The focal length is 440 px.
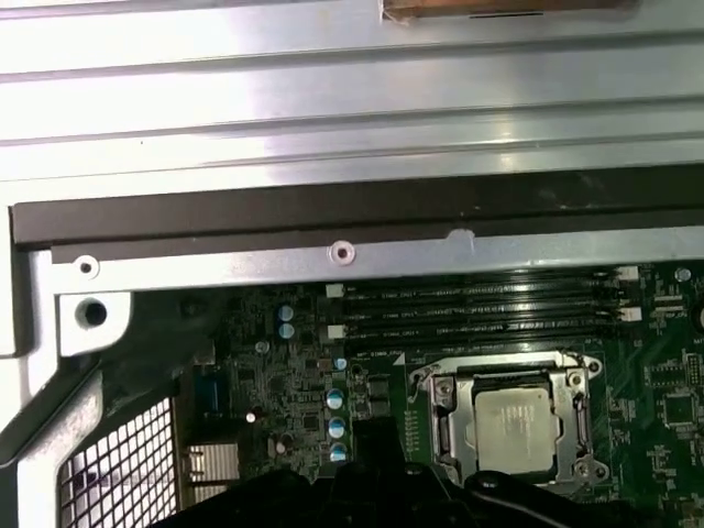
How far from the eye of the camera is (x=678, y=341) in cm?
23.2

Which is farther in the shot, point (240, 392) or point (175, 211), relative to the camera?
point (240, 392)

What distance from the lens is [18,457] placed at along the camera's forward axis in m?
0.098

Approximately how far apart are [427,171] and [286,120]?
0.089 meters

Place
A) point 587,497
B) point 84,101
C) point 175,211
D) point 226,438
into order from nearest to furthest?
point 175,211 < point 226,438 < point 587,497 < point 84,101

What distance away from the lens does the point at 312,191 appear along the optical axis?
8.2cm

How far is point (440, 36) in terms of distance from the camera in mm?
257

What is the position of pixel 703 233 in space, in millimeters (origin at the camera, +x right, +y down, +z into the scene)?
(69, -7, 84)

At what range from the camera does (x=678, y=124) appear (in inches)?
10.29

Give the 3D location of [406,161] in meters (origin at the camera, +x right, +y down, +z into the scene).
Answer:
(0.034, -0.065, 0.262)

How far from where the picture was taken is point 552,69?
259 millimetres

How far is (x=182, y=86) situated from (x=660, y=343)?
12.05 inches

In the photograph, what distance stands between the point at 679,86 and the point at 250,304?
28.2 cm

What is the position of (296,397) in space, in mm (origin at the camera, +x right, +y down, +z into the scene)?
(-28, 68, 231)

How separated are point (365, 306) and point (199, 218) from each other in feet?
0.506

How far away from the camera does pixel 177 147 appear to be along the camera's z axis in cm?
25.7

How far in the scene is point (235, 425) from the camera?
22.2 cm

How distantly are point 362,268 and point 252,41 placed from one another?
227 millimetres

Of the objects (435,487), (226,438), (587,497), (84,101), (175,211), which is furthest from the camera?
(84,101)

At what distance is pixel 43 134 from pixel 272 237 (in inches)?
9.92

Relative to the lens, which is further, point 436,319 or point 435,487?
point 436,319

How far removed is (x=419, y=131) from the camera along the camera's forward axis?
0.260 meters

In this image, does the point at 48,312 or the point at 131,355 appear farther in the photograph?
the point at 131,355
